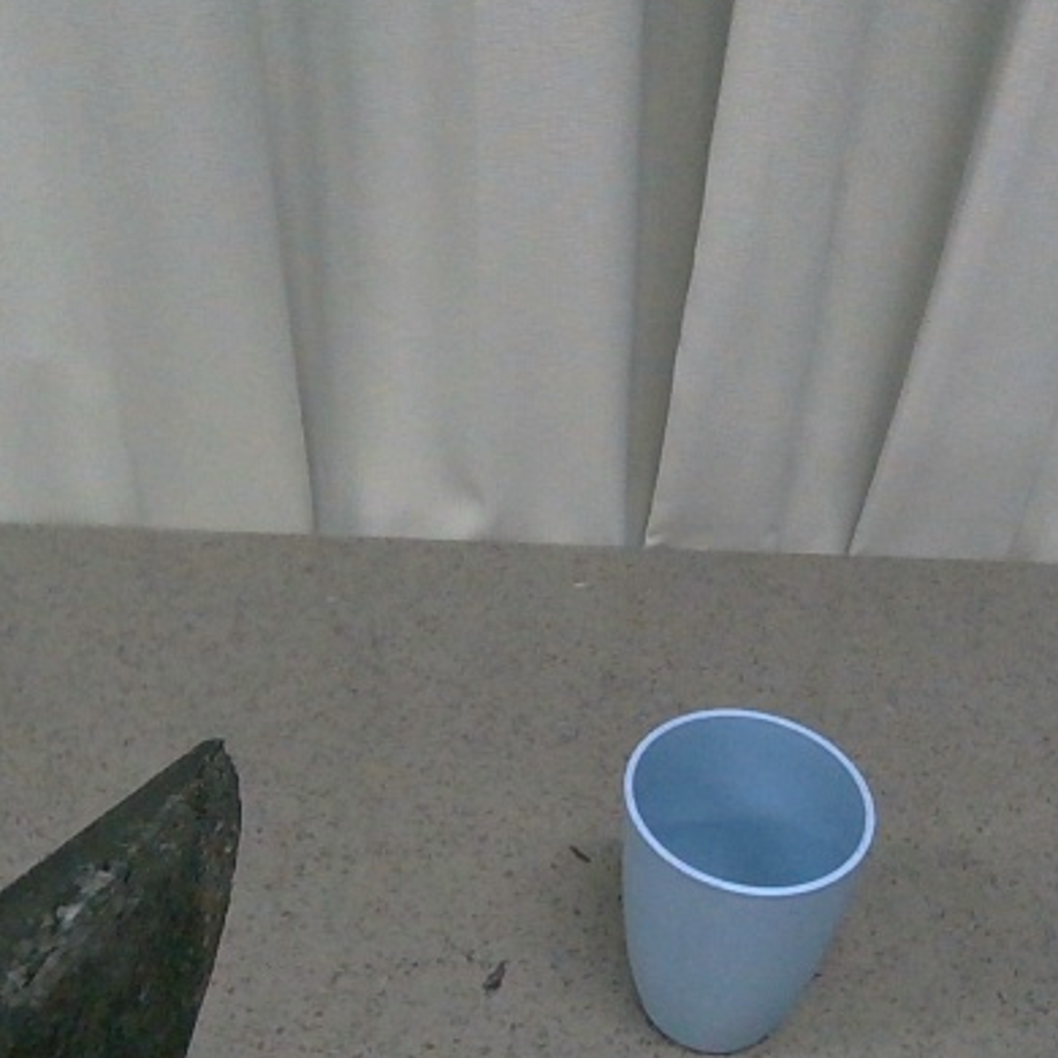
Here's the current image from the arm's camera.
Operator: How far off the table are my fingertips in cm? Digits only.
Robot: 27.7
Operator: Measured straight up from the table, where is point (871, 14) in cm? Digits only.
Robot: 29.9
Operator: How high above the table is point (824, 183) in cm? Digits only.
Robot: 22.2
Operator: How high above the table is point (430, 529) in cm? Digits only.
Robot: 0.0
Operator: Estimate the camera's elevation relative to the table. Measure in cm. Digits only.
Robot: 34.8
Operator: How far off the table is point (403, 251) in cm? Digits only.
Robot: 17.2
